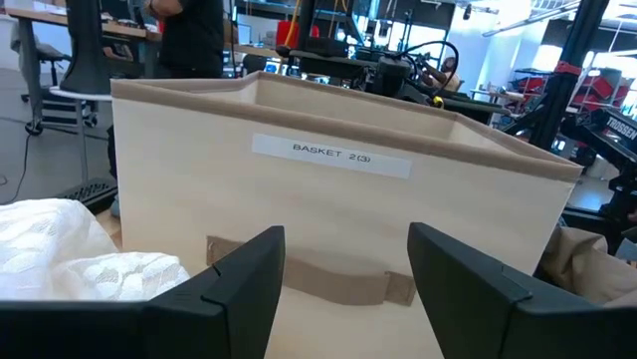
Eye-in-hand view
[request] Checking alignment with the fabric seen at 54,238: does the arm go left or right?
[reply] Left.
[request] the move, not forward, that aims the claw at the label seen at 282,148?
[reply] 1.4 inches left, then 0.3 inches up.
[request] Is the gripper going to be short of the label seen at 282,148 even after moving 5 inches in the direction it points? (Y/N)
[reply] N.
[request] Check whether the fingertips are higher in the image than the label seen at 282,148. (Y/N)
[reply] N.
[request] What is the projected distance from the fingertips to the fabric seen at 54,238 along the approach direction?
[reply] 1.5 inches.
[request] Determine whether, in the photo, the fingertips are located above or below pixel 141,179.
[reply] Below.
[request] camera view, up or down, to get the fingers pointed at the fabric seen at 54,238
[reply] Down.
